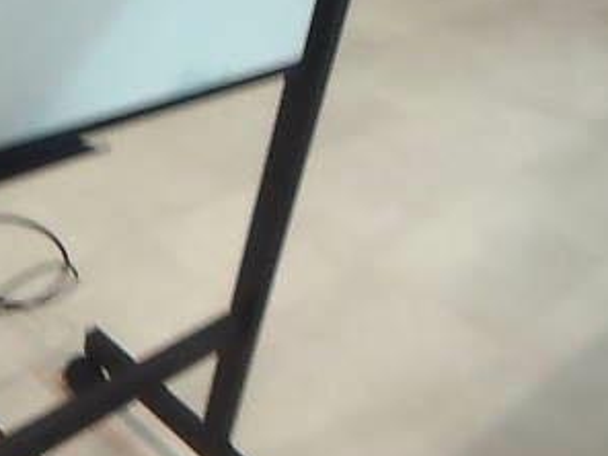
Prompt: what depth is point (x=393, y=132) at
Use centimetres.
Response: 229.9 centimetres

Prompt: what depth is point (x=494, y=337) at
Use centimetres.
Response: 172.6 centimetres

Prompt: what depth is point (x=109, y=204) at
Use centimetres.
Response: 181.9 centimetres

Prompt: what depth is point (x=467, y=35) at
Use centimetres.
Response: 292.1 centimetres

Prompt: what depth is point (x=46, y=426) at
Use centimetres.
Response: 90.3 centimetres

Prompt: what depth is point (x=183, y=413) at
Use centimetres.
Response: 127.9 centimetres

